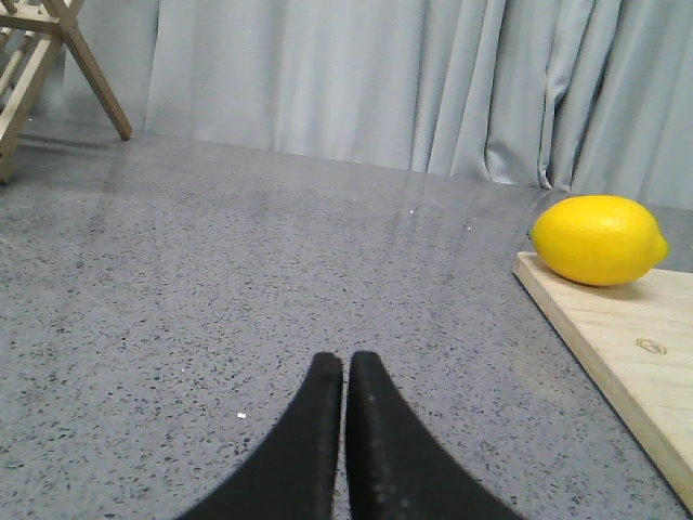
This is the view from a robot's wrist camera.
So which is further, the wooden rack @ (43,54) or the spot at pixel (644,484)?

The more distant is the wooden rack @ (43,54).

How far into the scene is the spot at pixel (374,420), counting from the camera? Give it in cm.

8.5 centimetres, roughly.

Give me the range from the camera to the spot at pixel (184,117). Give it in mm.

About 752 millimetres.

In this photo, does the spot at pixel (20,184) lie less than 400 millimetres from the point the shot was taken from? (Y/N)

N

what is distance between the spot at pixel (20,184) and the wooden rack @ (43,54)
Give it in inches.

Somewhere around 4.8 inches.

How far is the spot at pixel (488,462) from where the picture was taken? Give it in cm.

Roughly 23.8 centimetres.

